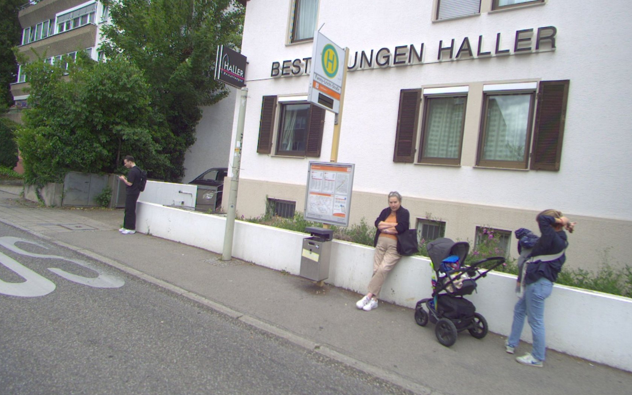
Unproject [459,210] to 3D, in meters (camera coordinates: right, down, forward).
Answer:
(2.98, 0.26, 7.56)

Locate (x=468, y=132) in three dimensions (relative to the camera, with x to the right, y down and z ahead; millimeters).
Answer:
(3179, -1291, 7569)

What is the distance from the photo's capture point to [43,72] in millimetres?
11393

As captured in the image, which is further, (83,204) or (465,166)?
(83,204)

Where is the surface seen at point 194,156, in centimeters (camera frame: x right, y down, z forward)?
(-587, -191, 1805)

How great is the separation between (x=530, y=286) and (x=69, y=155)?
41.5 feet

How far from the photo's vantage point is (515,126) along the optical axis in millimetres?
7533

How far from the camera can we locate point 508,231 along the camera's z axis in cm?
714

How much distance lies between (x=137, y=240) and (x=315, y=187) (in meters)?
4.36

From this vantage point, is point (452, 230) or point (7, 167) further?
point (7, 167)

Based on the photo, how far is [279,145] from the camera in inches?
421

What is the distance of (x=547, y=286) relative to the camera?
356cm

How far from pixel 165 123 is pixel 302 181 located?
25.8ft

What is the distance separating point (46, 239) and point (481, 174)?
340 inches

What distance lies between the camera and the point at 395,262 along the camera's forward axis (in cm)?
495

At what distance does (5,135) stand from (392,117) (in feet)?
58.0

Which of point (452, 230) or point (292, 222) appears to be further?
point (292, 222)

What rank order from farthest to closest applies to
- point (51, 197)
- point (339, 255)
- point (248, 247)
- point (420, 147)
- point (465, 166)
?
point (51, 197) → point (420, 147) → point (465, 166) → point (248, 247) → point (339, 255)

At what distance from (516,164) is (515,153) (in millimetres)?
397

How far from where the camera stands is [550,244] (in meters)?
3.53

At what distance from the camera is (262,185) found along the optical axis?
35.1ft

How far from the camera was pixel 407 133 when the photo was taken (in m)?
8.26

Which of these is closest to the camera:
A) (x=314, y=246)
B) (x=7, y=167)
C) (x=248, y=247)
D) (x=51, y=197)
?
(x=314, y=246)
